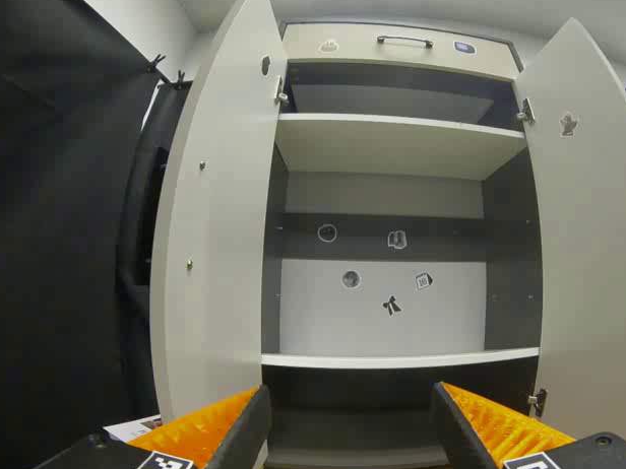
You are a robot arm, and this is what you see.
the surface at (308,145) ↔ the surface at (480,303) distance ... 21.7 inches.
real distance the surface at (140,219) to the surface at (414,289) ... 30.9 inches.
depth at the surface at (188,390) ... 8.9 inches.
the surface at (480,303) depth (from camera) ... 26.1 inches.
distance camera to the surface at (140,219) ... 34.2 inches.
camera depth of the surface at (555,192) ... 15.1 inches.
